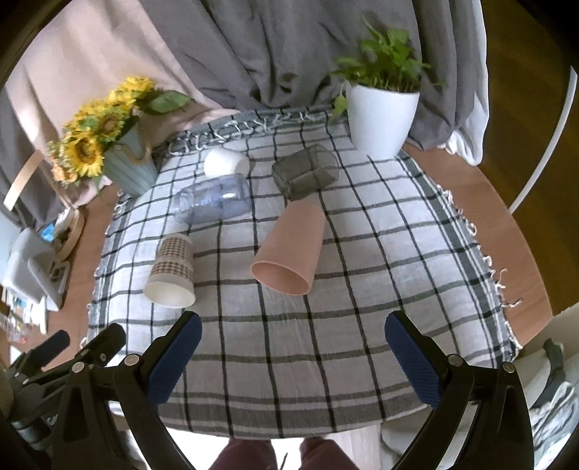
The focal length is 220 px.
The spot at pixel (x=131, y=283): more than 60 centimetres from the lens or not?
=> Nope.
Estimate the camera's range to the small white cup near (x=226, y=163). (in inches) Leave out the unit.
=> 13.9
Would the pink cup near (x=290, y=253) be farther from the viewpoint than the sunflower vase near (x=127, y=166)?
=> Nope.
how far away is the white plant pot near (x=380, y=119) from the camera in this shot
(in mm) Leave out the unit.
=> 316
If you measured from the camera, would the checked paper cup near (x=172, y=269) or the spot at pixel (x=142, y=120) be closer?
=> checked paper cup near (x=172, y=269)
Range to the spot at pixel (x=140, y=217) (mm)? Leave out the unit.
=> 397
